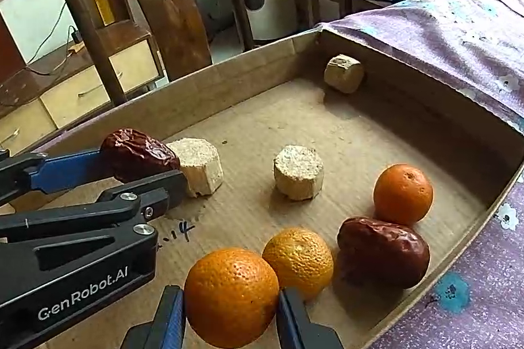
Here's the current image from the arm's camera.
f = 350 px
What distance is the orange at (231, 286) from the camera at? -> approximately 11.0 cm
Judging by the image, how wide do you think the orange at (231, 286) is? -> approximately 3.1 cm
